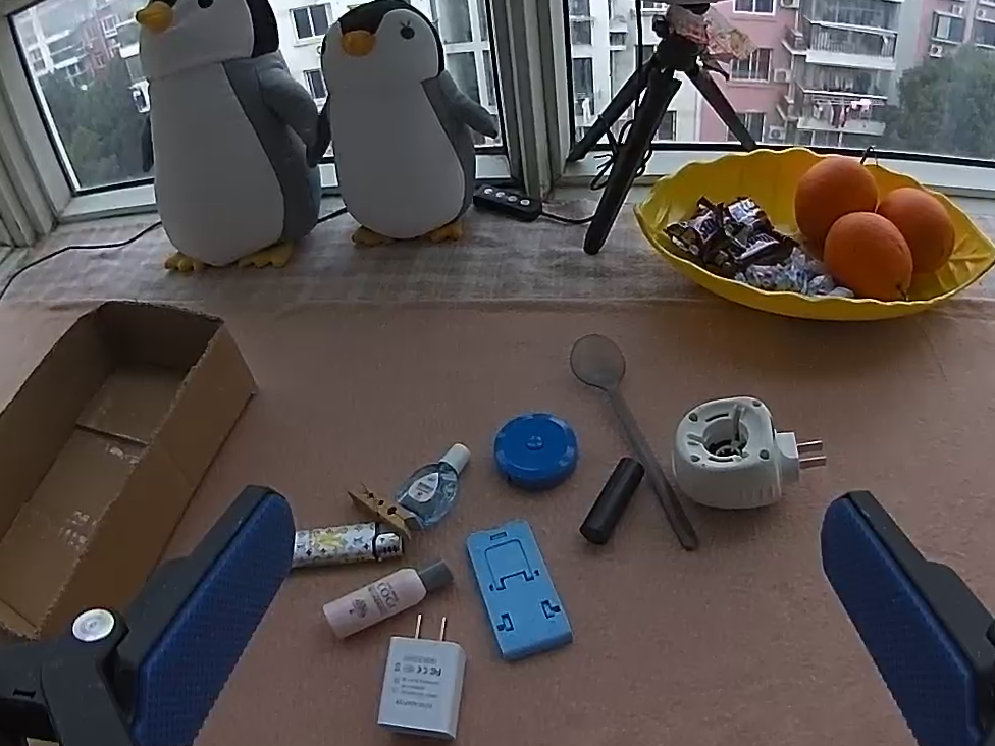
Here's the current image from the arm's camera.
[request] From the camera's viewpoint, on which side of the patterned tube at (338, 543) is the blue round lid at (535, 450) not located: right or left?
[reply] left
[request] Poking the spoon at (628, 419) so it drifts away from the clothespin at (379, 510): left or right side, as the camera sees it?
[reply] left
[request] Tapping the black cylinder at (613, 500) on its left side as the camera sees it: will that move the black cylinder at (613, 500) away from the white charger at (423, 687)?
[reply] yes
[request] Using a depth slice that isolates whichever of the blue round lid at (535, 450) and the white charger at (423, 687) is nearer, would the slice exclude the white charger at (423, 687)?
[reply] no
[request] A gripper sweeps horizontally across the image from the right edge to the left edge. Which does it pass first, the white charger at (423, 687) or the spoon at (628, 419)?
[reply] the spoon
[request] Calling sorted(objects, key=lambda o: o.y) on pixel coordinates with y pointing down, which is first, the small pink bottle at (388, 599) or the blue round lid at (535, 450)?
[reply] the blue round lid
